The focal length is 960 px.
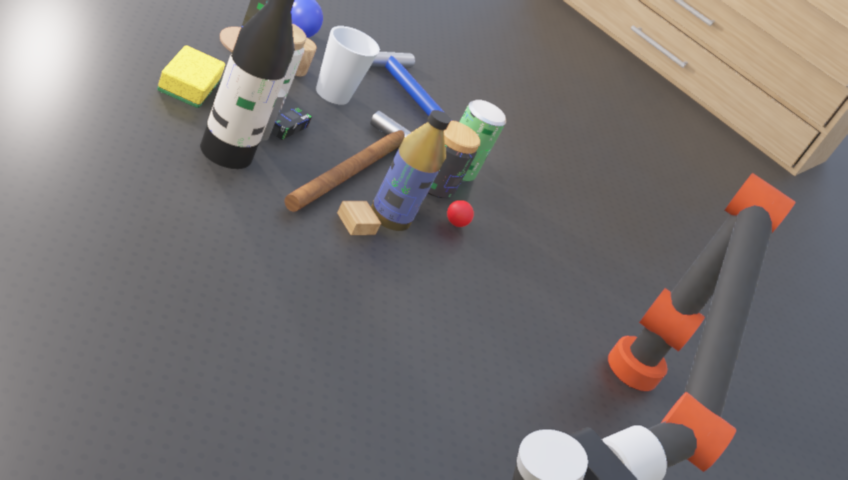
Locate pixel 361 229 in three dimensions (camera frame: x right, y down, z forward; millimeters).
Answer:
(-87, -15, 1336)

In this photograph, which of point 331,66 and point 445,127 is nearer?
point 445,127

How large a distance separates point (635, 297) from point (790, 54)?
0.967 m

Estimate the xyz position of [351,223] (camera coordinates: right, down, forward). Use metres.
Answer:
(-0.101, -0.023, 1.332)

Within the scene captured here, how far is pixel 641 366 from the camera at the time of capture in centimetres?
131.9

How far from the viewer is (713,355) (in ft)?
3.591

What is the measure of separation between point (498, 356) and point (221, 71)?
24.37 inches

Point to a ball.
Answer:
(460, 213)

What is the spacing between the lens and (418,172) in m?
1.326

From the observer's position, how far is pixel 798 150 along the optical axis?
2.210 m

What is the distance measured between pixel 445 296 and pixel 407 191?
158 mm

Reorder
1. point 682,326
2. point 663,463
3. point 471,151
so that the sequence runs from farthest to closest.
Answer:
point 471,151
point 682,326
point 663,463

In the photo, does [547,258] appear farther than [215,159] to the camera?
Yes

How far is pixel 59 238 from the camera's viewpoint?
3.592ft

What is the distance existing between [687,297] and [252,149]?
0.625 meters

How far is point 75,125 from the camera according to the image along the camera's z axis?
49.81 inches

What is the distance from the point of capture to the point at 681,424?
3.411ft

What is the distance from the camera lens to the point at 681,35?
2328mm

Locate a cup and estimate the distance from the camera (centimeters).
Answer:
[345, 64], 154.5 centimeters
